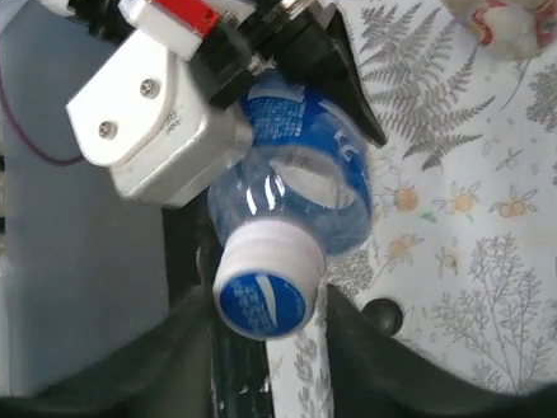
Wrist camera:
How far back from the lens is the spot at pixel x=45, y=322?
The spot at pixel x=45, y=322 sits about 27.3 inches away.
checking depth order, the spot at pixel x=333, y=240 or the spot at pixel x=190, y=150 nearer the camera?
The spot at pixel x=190, y=150, by the look of it.
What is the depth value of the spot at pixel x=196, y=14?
About 4.8 inches from the camera.
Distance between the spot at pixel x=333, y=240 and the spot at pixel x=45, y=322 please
approx 25.6 inches
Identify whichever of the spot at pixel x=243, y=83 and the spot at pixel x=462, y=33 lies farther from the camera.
The spot at pixel x=462, y=33 is further.
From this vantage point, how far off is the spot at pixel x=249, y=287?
5.2 inches or so.
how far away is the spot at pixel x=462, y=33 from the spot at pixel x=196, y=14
Approximately 12.3 inches.
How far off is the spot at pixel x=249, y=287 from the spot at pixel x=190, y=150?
Somewhere around 1.7 inches.
